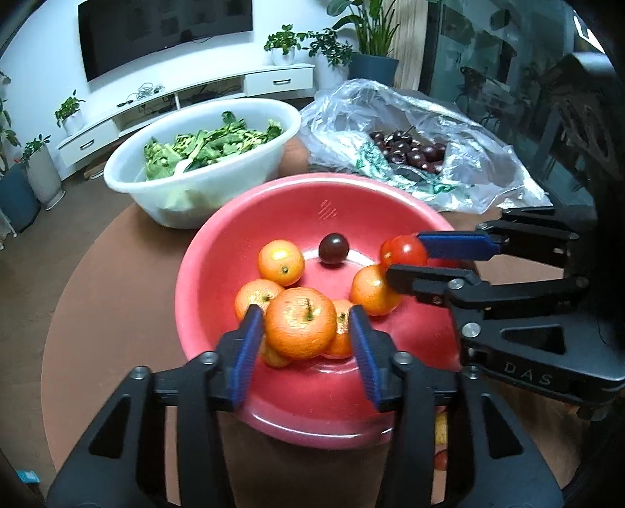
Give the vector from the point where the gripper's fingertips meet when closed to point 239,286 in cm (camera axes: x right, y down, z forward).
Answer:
(-4.9, -0.9, 4.3)

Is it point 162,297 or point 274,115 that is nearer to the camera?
point 162,297

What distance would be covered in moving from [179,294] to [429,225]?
182 millimetres

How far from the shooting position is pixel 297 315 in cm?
11.8

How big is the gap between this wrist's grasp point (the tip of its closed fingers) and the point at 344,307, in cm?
3.1

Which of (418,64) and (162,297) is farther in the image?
(418,64)

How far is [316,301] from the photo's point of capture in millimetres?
125

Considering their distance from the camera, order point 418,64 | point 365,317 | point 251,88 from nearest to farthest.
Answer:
point 365,317 < point 251,88 < point 418,64

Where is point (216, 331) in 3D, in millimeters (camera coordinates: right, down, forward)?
(-51, 46, 126)

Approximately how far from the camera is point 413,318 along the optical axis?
0.550 feet

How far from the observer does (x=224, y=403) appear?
63 mm

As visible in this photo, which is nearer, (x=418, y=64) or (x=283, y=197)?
(x=283, y=197)

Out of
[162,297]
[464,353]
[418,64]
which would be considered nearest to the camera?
[464,353]

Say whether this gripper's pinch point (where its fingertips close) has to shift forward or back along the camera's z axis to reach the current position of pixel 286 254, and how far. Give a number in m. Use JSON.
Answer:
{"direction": "forward", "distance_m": 0.045}

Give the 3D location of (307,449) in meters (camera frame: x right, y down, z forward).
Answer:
(0.001, 0.127, 0.115)

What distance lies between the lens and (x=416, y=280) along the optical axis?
4.58 inches

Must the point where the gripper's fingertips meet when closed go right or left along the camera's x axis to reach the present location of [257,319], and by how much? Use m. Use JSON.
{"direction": "left", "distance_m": 0.022}

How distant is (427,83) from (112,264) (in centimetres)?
281.7

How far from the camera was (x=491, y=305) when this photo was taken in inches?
2.84

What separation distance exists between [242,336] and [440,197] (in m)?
0.212

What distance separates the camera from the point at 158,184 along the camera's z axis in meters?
0.153

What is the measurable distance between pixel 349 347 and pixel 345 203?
4.76 inches

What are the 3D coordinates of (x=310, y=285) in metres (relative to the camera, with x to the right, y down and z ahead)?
(0.005, 0.028, 0.197)

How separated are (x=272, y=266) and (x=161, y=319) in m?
0.109

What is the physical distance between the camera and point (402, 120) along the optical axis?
29.2 cm

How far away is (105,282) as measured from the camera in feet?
0.635

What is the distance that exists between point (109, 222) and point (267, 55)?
1.696 metres
